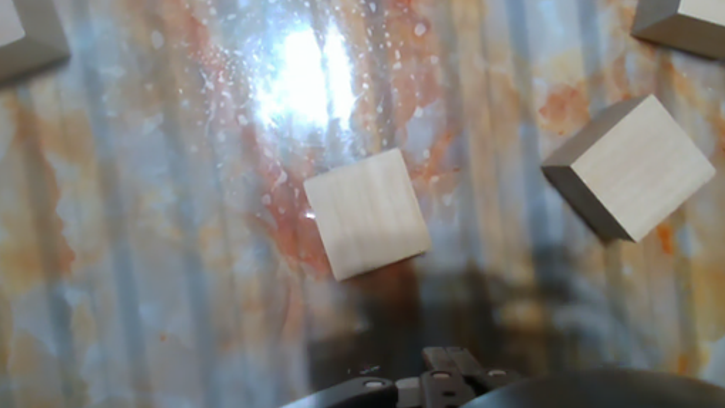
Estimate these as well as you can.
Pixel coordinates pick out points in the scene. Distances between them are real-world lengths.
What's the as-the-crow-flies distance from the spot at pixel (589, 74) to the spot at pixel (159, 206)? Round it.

29 cm

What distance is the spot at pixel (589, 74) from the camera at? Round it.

42 cm

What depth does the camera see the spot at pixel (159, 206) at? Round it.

41 cm

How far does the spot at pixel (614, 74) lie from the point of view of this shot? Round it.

42 cm

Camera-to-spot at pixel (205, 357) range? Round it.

42 cm

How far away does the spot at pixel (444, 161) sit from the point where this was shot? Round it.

42 cm

